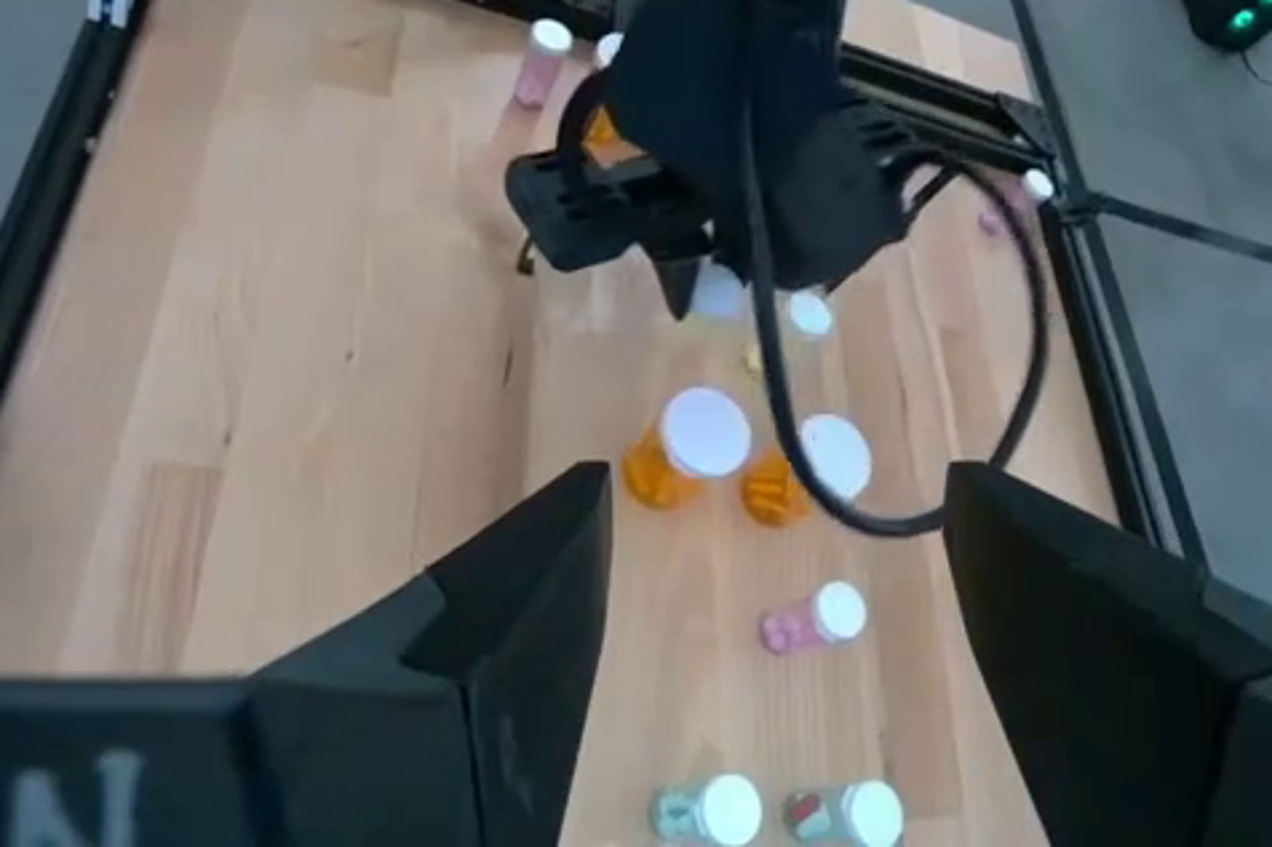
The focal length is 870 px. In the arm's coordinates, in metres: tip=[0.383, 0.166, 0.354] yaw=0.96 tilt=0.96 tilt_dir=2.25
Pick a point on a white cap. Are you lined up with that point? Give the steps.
White cap: at (704, 428)
Going straight down, the gripper lands at: (408, 774)
Offset right in the image ≈ 0.100 m
Offset up in the image ≈ 0.146 m
Image right, in the arm's axes = (cos(yaw), sin(yaw)) = (cos(0.96), sin(0.96)) = (0.574, 0.819)
Image up, in the arm's axes = (-sin(yaw), cos(yaw)) = (-0.819, 0.574)
Move = offset right * image right + offset up * image up = 0.100 * (0.574, 0.819) + 0.146 * (-0.819, 0.574) = (-0.062, 0.166) m
Goal = tip + move = (0.383, 0.166) + (-0.062, 0.166) = (0.321, 0.332) m
Length of the move = sqrt((-0.062)^2 + 0.166^2) = 0.177 m
Lined up (within 0.02 m)? 0.177 >= 0.02, so no
